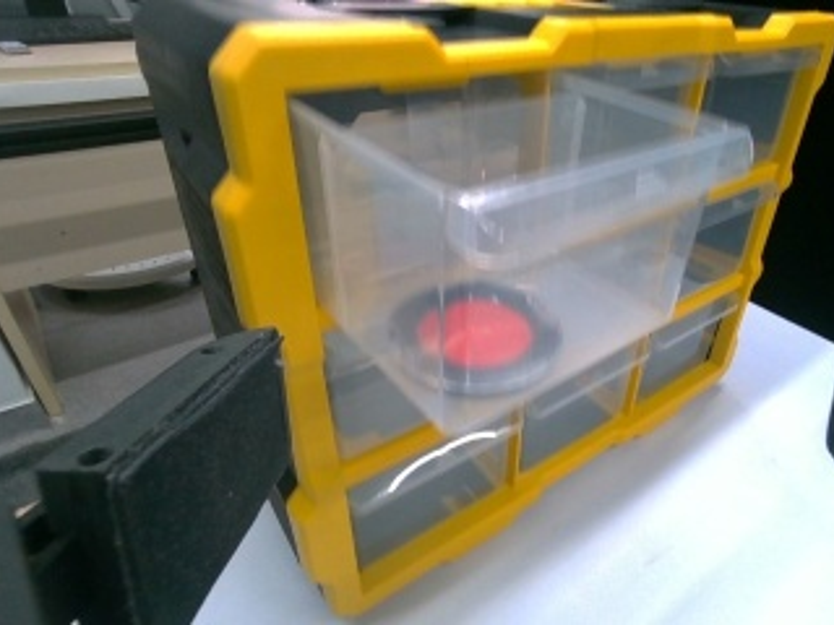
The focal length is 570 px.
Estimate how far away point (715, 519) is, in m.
0.41
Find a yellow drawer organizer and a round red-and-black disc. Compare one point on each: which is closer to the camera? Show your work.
Yellow drawer organizer: pixel (410, 488), depth ~ 30.4 cm
Round red-and-black disc: pixel (473, 332), depth ~ 16.8 cm
Compare the depths: 16.8 < 30.4
Closer: round red-and-black disc
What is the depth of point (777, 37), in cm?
34.2
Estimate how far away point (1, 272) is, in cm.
112.0
